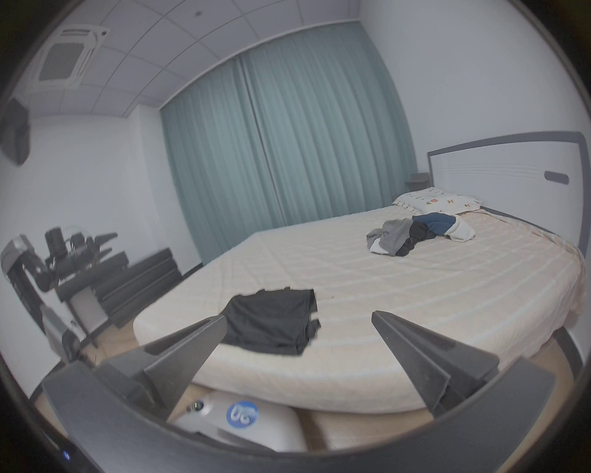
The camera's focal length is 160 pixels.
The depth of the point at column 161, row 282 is 1.73m.
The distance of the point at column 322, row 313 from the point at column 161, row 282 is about 2.33m.
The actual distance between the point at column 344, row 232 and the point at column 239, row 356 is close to 0.91m.
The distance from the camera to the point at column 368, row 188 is 1.67m.
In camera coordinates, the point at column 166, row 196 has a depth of 1.98m.
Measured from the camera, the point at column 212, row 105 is 1.63m away.
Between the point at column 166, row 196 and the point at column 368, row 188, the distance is 2.80m.
